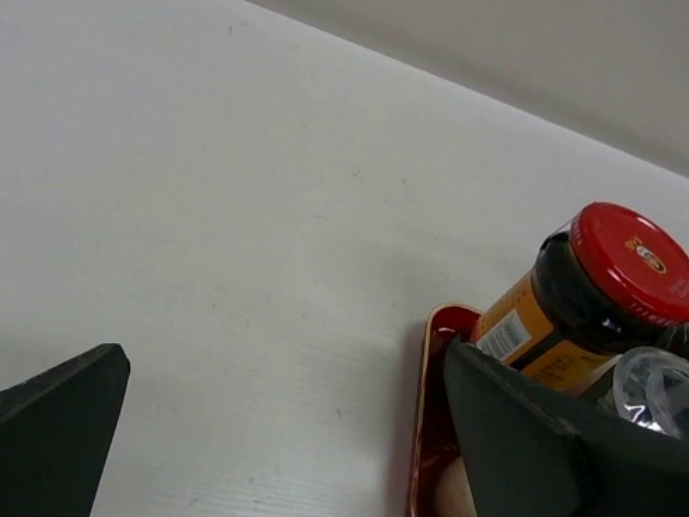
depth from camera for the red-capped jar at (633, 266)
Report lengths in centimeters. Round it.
24

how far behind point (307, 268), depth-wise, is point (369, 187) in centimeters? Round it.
8

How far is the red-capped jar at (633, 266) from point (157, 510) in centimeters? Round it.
23

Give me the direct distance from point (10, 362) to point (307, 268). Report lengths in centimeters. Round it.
18

